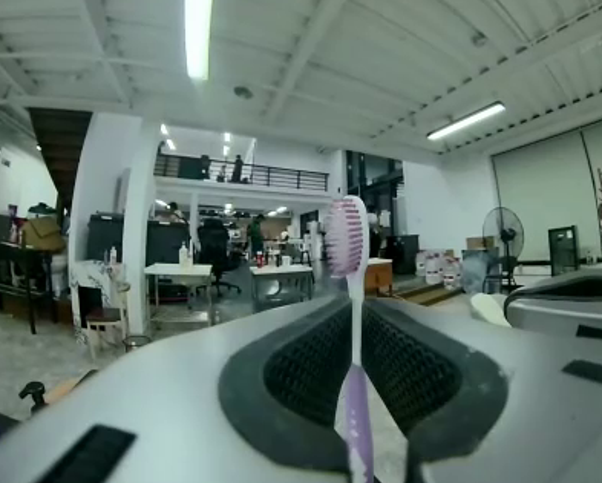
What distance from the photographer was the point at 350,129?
342.2cm

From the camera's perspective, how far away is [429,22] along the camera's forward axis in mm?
1136

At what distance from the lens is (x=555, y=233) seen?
2.00 m

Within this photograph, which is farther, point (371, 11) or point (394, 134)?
point (394, 134)

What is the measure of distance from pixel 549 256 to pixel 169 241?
5762 millimetres

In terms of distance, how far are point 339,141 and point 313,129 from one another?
1.601 ft

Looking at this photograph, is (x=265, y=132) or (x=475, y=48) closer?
(x=475, y=48)

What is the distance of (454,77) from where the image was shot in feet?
5.79

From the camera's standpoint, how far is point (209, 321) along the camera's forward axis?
2684mm

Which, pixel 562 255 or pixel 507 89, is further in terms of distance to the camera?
pixel 562 255

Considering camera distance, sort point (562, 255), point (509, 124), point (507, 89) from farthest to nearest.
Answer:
point (509, 124) > point (562, 255) > point (507, 89)

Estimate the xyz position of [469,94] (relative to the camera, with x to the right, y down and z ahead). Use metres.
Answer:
(2.015, -1.727, 1.926)

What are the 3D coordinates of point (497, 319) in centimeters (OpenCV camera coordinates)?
(180.5, 87.5, 175.9)

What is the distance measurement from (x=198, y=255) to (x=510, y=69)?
4.91 meters

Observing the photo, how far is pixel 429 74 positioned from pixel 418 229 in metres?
3.85

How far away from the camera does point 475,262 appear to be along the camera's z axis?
10.886 ft

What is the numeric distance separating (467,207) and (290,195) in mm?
4070

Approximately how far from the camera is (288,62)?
1900 mm

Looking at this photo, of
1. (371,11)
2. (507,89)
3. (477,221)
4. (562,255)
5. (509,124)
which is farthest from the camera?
(477,221)

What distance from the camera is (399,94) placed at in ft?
7.49

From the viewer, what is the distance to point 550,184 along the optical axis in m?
2.38

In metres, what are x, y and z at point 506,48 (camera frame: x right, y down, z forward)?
(1.906, -1.765, 1.124)

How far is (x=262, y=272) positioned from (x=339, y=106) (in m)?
2.34
